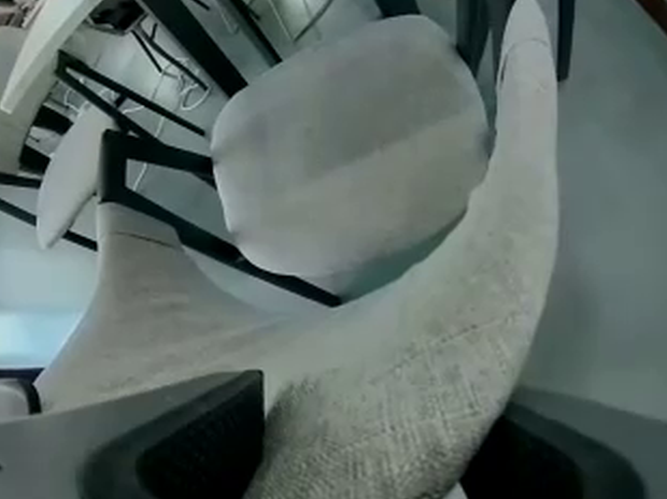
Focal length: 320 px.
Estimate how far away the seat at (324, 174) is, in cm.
47.0
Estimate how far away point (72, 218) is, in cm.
69.8
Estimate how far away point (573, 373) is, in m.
0.632
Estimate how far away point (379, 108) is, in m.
0.445
